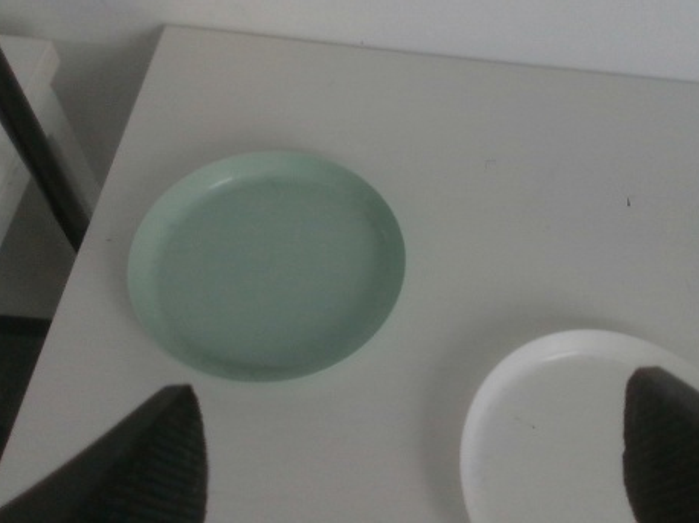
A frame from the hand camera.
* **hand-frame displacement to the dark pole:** Left by 22.7 centimetres, then up by 0.0 centimetres, then forward by 30.6 centimetres.
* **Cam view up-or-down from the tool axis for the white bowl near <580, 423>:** Down.
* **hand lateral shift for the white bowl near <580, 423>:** Right by 11.2 centimetres.
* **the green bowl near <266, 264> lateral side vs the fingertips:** Left.
